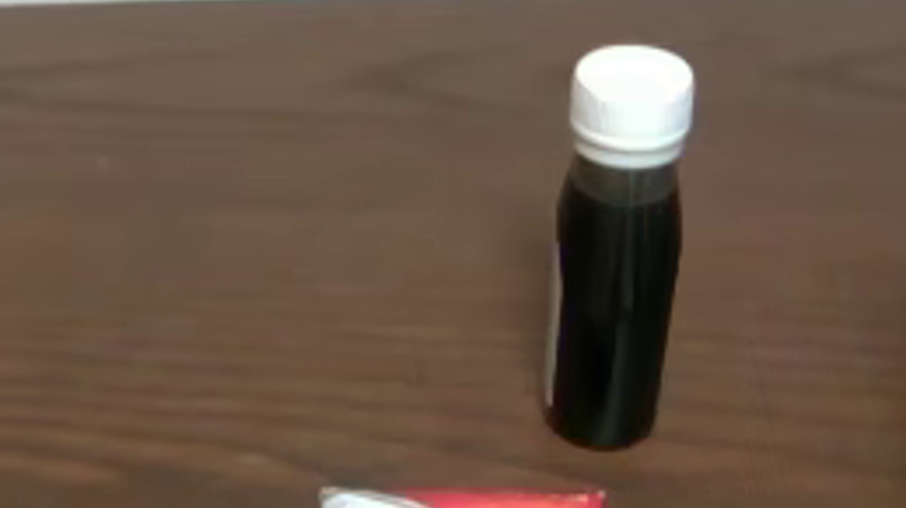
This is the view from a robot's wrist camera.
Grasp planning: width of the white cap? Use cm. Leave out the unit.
2.9

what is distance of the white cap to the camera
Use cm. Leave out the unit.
28.0

